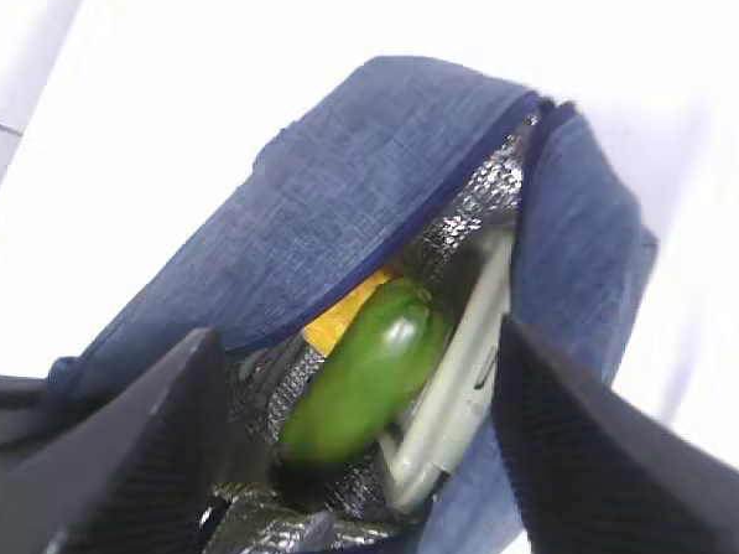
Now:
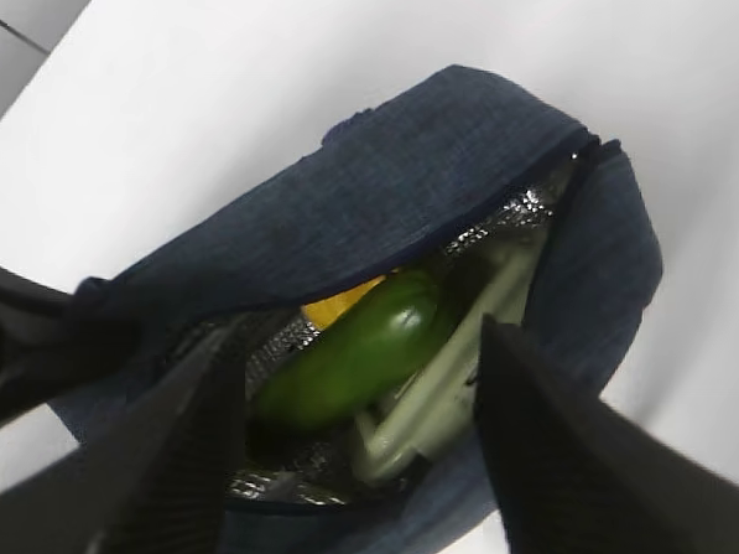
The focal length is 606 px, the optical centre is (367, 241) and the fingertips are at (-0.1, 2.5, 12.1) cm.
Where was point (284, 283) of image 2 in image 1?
[254, 321]
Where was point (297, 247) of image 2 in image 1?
[255, 281]
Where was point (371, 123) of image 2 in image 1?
[298, 136]
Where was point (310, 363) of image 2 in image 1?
[320, 394]
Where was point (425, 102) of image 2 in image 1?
[349, 101]
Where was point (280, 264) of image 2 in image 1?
[243, 303]
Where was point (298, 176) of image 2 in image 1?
[236, 208]
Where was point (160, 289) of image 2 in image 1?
[131, 353]
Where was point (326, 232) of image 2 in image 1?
[280, 259]
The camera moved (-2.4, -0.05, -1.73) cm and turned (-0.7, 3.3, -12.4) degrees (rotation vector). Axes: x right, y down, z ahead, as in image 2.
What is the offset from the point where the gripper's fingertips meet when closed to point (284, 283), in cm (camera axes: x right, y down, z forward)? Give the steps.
In image 1: (254, 321)
Lens distortion: small
With the camera's turn undone = (254, 321) rotated by (0.7, -3.3, 12.4) degrees = (204, 284)
Parallax in x = 204 - 284 = -80 px
Pixels from centre = 204 - 367 = -163 px
Depth = (focal length · move right - pixels from centre · move ahead) / parallax = (606 · (-2.4) - (-163) · (-1.73)) / (-80) = (-1454.4 - 281.99) / (-80) = -1736.39 / (-80) = 21.7 cm
Right of the camera = (x - centre x) · depth / focal length = (284 - 367) · 21.7 / 606 = -3.0 cm
Down from the camera = (y - centre y) · depth / focal length = (283 - 241) · 21.7 / 606 = 1.5 cm
From the fingertips = (right, down, depth) - fingertips = (-3.0, 1.5, 21.7) - (-0.1, 2.5, 12.1) = (-2.9, -1.0, 9.6) cm
If I closed now, would that point be between the fingertips? no
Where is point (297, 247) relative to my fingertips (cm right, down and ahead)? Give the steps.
In image 1: (255, 281)
Lens distortion: small
With the camera's turn undone = (255, 281) rotated by (0.7, -3.3, 12.4) degrees = (214, 245)
Parallax in x = 214 - 297 = -83 px
Pixels from centre = 214 - 367 = -153 px
Depth = (focal length · move right - pixels from centre · move ahead) / parallax = (606 · (-2.4) - (-153) · (-1.73)) / (-83) = (-1454.4 - 264.69) / (-83) = -1719.09 / (-83) = 20.7 cm
Right of the camera = (x - centre x) · depth / focal length = (297 - 367) · 20.7 / 606 = -2.4 cm
Down from the camera = (y - centre y) · depth / focal length = (247 - 241) · 20.7 / 606 = 0.2 cm
From the fingertips = (right, down, depth) - fingertips = (-2.4, 0.2, 20.7) - (-0.1, 2.5, 12.1) = (-2.3, -2.3, 8.6) cm
If I closed now, would that point be between the fingertips? no
